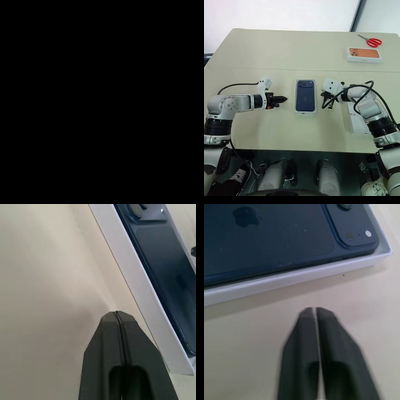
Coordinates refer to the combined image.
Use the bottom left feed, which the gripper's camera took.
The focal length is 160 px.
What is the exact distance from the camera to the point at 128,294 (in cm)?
12.9

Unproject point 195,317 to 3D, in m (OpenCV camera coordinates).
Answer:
(0.087, 0.014, 0.140)

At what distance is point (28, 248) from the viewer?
9.4cm

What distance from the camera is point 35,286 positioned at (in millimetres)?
90

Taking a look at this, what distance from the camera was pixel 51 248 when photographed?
10.2 cm

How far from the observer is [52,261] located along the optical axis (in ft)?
0.33

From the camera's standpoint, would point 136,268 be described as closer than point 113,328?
No

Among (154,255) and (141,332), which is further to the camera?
(154,255)

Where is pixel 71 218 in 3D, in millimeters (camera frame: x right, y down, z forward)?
(-20, -62, 118)

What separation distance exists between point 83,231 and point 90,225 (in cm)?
1.2

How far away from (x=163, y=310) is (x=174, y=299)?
2.0cm

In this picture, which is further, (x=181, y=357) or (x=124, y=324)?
(x=181, y=357)

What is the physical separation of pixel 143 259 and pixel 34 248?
3.03 inches

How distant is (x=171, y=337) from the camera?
0.381 feet

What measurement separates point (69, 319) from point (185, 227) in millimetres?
236

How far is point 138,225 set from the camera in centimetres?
12.8

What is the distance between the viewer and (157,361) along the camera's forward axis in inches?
2.39
